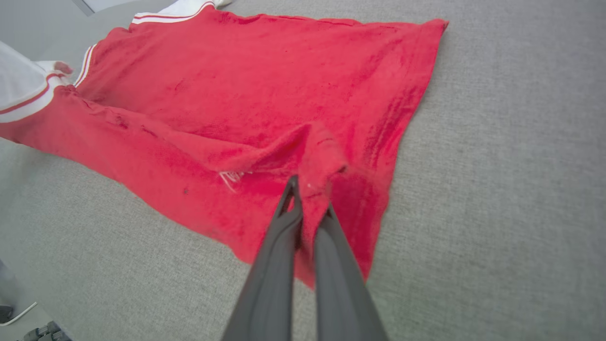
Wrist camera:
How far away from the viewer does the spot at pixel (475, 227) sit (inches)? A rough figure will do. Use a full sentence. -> The camera is separated from the spot at pixel (475, 227) by 5 inches.
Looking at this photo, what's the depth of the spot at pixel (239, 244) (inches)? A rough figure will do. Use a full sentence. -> Measured from the camera, the spot at pixel (239, 244) is 6 inches away.
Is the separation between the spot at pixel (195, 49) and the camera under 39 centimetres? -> yes
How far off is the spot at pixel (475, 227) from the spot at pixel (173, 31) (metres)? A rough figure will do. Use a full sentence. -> Taking depth into account, the spot at pixel (173, 31) and the spot at pixel (475, 227) are 0.40 metres apart.
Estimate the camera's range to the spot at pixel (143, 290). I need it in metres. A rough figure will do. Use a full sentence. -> Looking through the camera, the spot at pixel (143, 290) is about 0.17 metres away.
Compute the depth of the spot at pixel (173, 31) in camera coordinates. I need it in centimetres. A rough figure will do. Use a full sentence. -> Relative to the camera, the spot at pixel (173, 31) sits at a depth of 31 centimetres.
